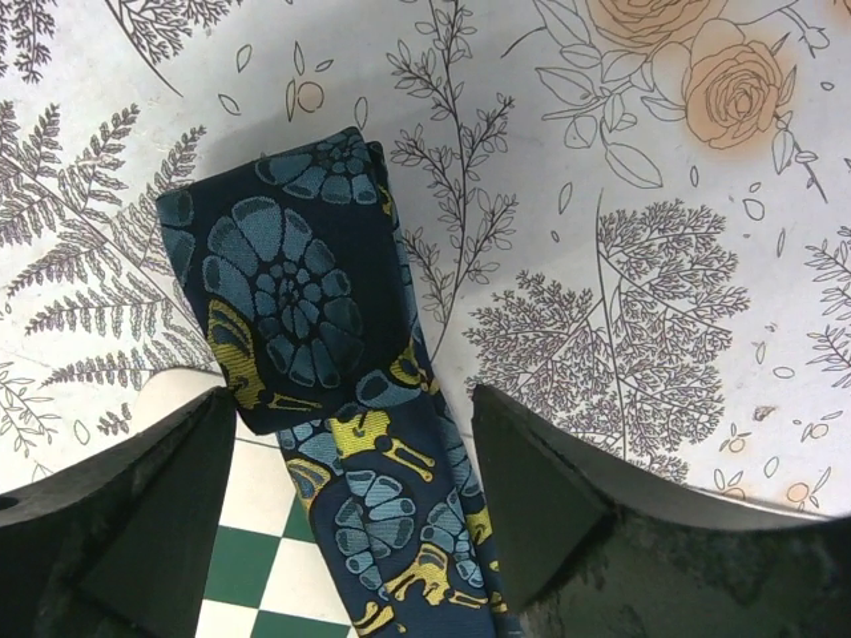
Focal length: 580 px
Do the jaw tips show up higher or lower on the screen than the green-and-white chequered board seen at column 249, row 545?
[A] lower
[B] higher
B
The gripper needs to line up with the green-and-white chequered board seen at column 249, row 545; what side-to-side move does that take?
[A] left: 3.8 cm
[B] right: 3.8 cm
A
